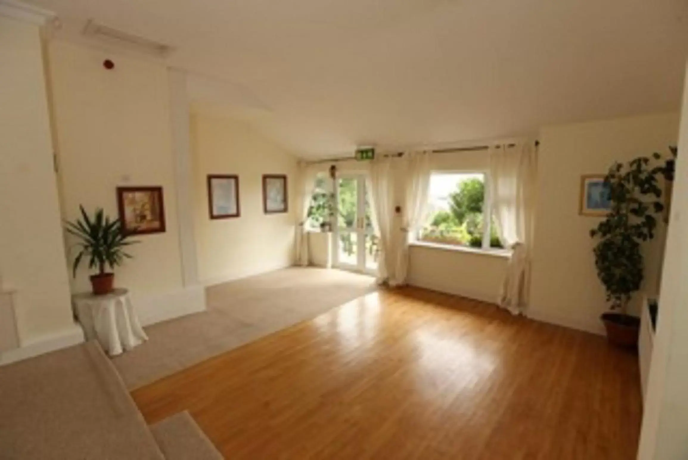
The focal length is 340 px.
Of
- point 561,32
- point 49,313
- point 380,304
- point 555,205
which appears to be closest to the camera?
point 561,32

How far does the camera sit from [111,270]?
3.59 m

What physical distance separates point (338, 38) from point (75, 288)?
3.54 meters

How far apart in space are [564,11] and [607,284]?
259 centimetres

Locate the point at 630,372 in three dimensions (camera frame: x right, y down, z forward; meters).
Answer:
(2.50, 1.24, 2.93)

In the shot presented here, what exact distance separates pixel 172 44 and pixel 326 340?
329cm

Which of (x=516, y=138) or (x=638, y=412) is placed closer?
(x=638, y=412)

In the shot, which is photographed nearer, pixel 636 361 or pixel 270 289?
pixel 636 361

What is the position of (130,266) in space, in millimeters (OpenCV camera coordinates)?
(-2383, 411, 3748)

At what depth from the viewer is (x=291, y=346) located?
343 cm

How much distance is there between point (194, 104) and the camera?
14.8 feet

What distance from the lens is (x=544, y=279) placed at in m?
4.04

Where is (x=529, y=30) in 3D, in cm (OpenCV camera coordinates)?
(138, -149, 251)

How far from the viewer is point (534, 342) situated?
11.6 feet

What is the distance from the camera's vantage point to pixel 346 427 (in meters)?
2.29

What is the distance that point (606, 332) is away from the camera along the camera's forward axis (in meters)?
3.52

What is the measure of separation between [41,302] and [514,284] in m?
4.97

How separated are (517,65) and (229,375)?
3670mm

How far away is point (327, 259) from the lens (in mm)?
6809

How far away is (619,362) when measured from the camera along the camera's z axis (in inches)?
122

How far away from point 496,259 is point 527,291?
22.5 inches

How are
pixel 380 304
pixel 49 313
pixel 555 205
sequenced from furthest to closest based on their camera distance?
1. pixel 380 304
2. pixel 555 205
3. pixel 49 313

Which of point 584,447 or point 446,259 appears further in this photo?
point 446,259
